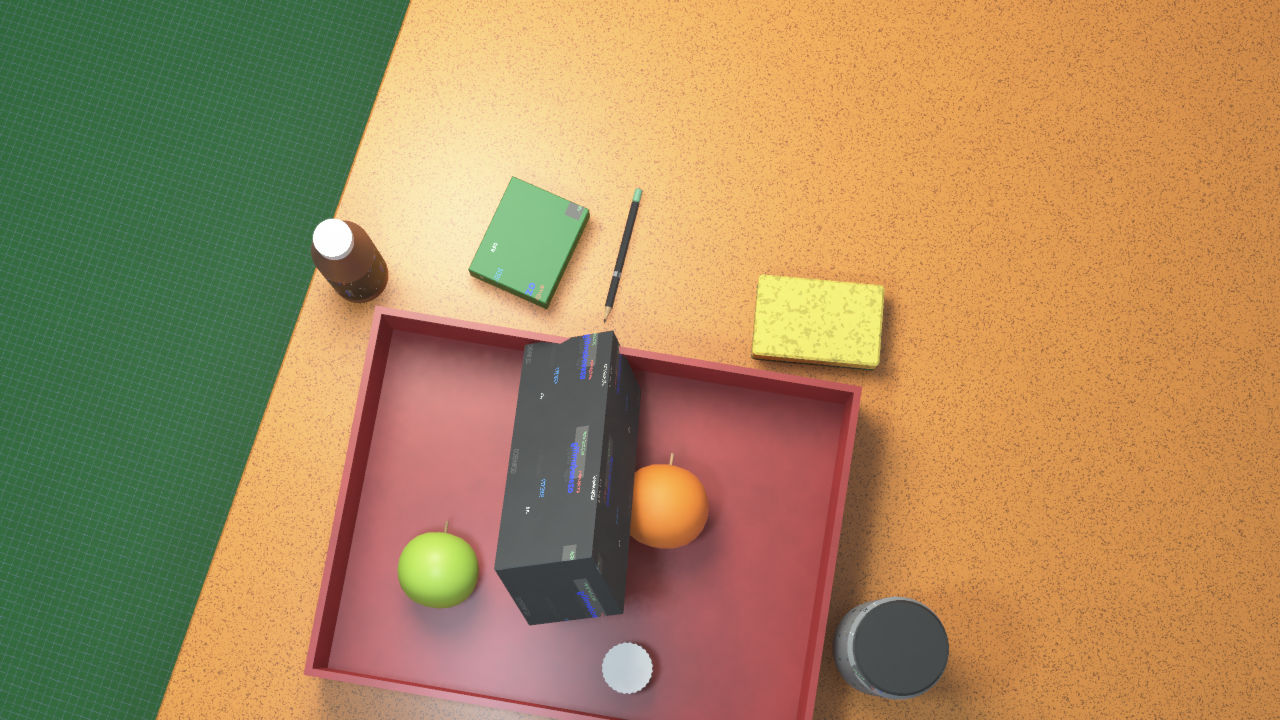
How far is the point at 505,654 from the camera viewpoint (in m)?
1.501

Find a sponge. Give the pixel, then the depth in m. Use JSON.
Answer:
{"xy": [818, 322], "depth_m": 1.520}

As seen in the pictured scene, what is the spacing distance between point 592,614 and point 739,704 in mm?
195

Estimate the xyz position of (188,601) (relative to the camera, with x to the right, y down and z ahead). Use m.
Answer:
(-0.569, 0.305, 2.289)

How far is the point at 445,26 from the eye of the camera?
5.220 ft

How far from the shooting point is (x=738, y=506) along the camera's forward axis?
1.521 meters

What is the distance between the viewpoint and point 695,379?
1.536 metres

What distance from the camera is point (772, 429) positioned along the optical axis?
1.531 metres

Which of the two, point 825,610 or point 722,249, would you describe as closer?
point 825,610

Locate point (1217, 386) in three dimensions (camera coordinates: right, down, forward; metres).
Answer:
(0.490, 0.023, 1.540)

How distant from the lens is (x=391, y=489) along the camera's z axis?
59.96 inches

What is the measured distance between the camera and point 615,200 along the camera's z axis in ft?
5.138

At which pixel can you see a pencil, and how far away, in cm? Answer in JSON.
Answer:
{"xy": [622, 252], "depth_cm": 155.2}

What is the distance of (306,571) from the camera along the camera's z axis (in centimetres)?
151.5

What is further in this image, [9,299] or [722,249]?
[9,299]

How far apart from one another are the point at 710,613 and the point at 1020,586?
10.23 inches

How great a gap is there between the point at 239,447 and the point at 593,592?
108.5cm

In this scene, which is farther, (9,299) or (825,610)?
(9,299)

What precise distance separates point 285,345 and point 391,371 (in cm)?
84.0
